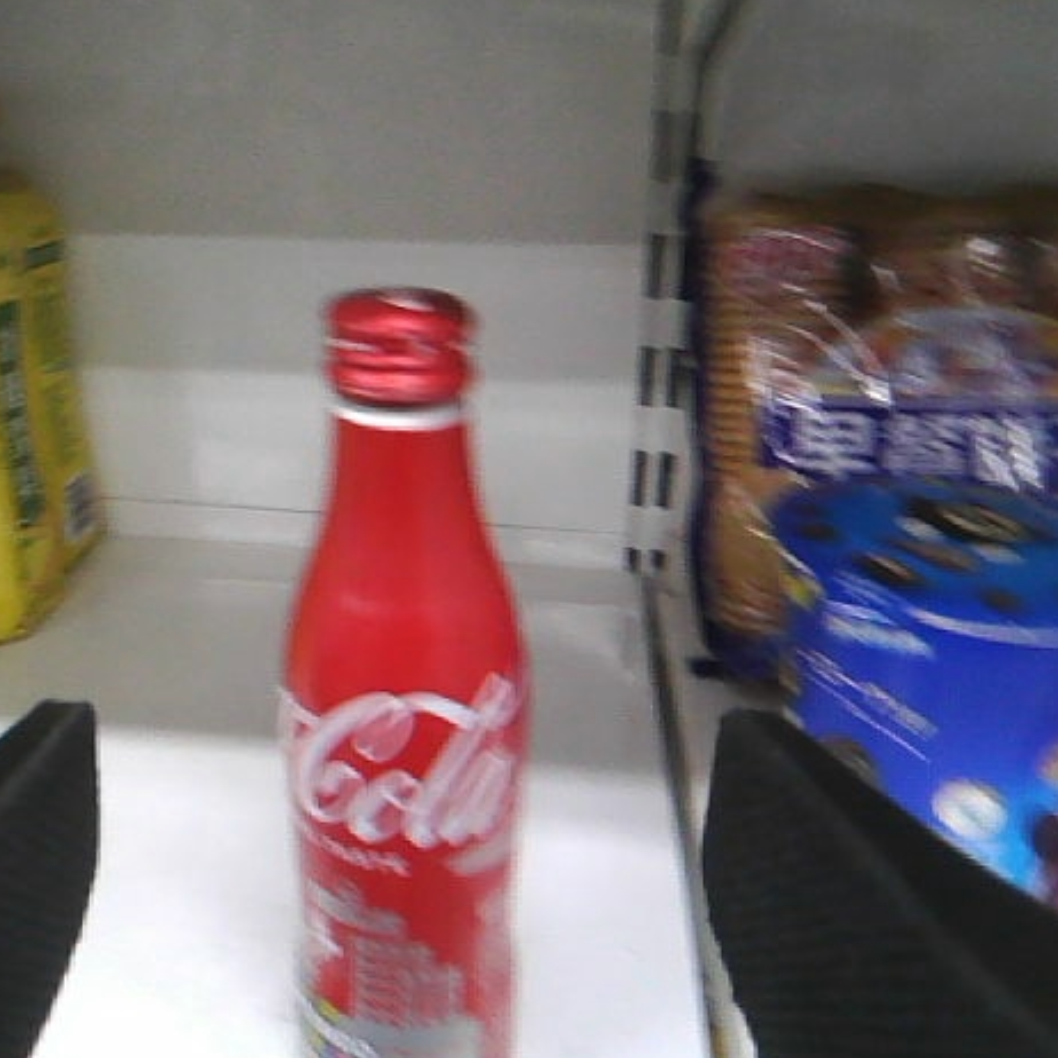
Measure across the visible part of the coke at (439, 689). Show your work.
True span ≈ 5.0 cm
Endpoints: (285, 689), (527, 689)
Apparent span = 527 - 285 = 242 px
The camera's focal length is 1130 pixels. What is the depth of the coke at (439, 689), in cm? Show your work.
Depth = focal length × true span / apparent span = 1130 × 5.0 / 242 = 23.3 cm
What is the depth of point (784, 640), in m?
0.325
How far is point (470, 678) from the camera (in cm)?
22.1
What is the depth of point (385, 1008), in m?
0.243
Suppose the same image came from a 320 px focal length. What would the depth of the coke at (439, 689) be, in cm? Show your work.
Depth = focal length × true span / apparent span = 320 × 5.0 / 242 = 6.6 cm
